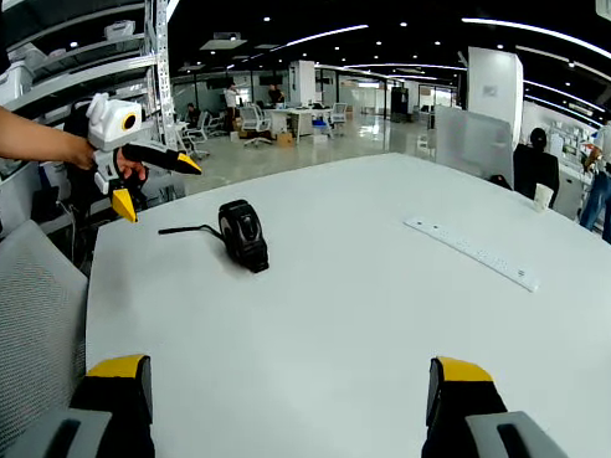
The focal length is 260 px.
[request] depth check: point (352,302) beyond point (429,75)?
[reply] No
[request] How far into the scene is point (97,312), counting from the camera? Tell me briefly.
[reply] From the viewpoint of this photo, point (97,312) is 27.1 cm away.
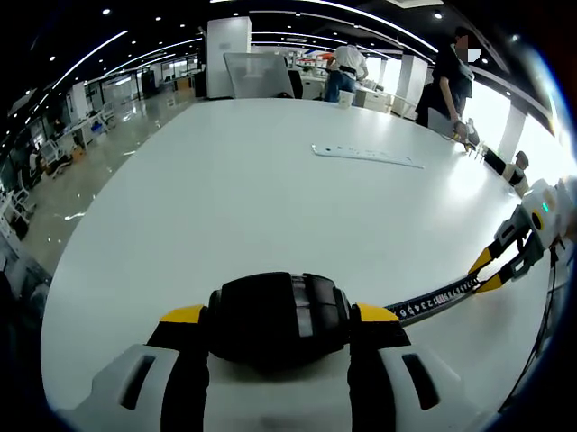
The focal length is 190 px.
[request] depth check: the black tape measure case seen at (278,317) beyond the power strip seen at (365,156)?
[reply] No
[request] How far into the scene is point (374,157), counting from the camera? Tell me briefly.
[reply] From the viewpoint of this photo, point (374,157) is 37.2 cm away.
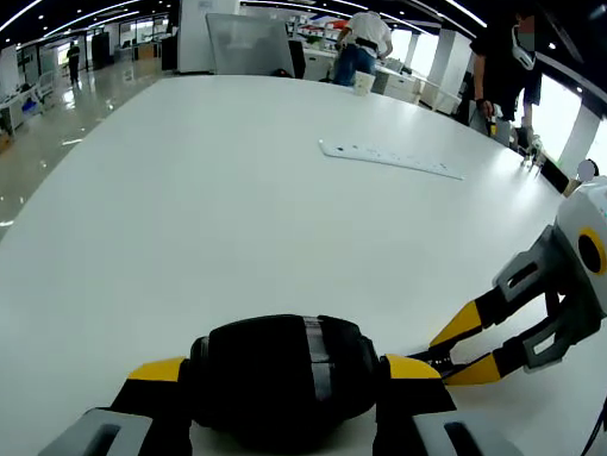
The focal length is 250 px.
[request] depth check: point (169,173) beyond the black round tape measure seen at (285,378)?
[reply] Yes
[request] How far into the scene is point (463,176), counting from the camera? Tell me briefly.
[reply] From the viewpoint of this photo, point (463,176) is 43.3 cm away.
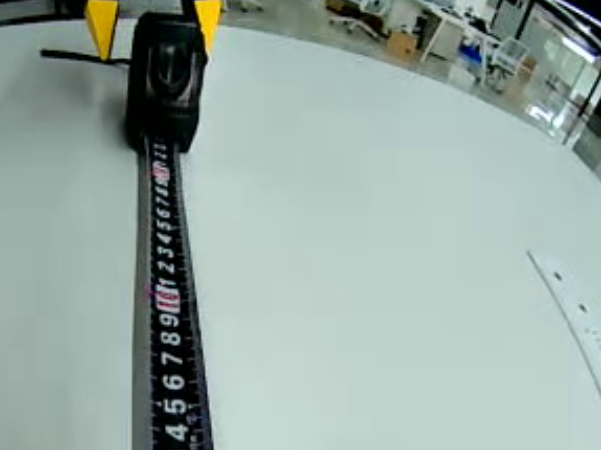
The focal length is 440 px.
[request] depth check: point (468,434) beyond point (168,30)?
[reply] No
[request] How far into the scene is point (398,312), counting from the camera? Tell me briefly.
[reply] From the viewpoint of this photo, point (398,312) is 21.9 cm away.
